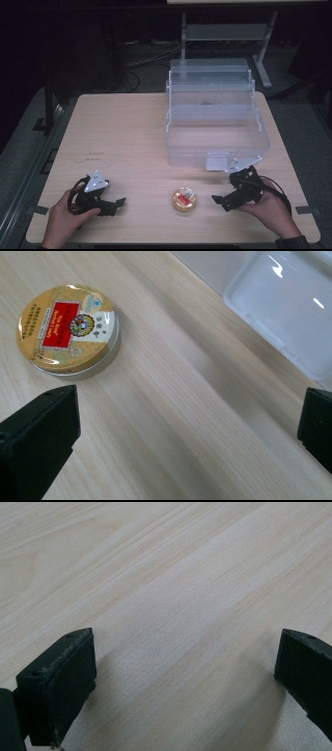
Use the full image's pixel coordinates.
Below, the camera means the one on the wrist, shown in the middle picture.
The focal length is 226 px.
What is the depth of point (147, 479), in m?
0.143
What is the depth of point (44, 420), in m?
0.066
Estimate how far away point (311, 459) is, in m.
0.146
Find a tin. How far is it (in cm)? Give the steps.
Position in the image: (68, 329)
Opposite edges: (16, 336), (118, 329)
Span in pixels = √((118 - 16)² + (336 - 329)²) = 102 px
True span ≈ 7.1 cm
Depth = focal length × true span / span in pixels = 226 × 7.1 / 102 = 15.7 cm
